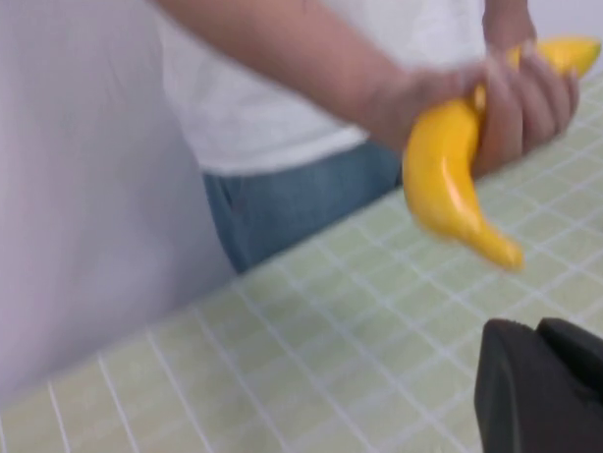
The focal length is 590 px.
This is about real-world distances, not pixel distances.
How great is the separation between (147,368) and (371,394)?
0.697ft

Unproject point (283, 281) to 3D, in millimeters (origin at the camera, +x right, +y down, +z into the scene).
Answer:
(-18, 55, 597)

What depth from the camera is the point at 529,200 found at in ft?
1.997

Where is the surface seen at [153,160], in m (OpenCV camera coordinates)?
(-0.198, -0.088, 0.803)

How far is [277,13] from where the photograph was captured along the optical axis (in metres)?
0.415

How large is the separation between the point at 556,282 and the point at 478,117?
8.81 inches

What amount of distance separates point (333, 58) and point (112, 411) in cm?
34.6

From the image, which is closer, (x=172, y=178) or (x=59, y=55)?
(x=59, y=55)

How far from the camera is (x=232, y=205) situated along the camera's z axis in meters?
0.720

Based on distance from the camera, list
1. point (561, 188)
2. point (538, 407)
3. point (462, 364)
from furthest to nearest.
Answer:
1. point (561, 188)
2. point (462, 364)
3. point (538, 407)

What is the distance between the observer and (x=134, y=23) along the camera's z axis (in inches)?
28.45

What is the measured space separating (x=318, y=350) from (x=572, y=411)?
17.47 inches

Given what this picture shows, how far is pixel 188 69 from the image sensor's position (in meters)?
0.620

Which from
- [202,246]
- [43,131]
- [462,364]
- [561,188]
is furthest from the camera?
[202,246]

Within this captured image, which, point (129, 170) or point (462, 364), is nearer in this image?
point (462, 364)

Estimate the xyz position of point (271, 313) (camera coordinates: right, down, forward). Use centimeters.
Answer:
(-2.8, 8.3, 56.2)

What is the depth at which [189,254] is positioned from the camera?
886 millimetres

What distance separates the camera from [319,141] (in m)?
0.663

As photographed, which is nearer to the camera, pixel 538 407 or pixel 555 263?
pixel 538 407

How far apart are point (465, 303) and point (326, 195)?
0.758 ft

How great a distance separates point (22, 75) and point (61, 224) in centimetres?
19.1

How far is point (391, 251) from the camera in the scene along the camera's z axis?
1.959ft

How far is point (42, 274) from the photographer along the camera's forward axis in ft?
2.584
